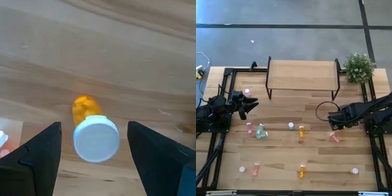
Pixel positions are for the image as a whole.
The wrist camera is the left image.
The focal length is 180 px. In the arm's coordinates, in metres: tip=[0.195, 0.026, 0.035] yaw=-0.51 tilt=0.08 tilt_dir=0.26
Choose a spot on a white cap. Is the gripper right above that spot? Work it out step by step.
White cap: at (93, 136)
Spot straight below the gripper: (97, 128)
Error right in the picture ≈ -0.003 m
Error up in the picture ≈ 0.002 m
Picture right, in the arm's axes = (cos(yaw), sin(yaw)) = (cos(-0.51), sin(-0.51)) = (0.873, -0.488)
Picture up, in the arm's axes = (-sin(yaw), cos(yaw)) = (0.488, 0.873)
Move = error right · picture right + error up · picture up = -0.003 · (0.873, -0.488) + 0.002 · (0.488, 0.873) = (-0.002, 0.003) m
New position = tip + move = (0.195, 0.026) + (-0.002, 0.003) = (0.193, 0.029) m
Distance to move = √((-0.002)² + 0.003²) = 0.004 m
Lined up (within 0.02 m)? 0.004 < 0.02, so yes
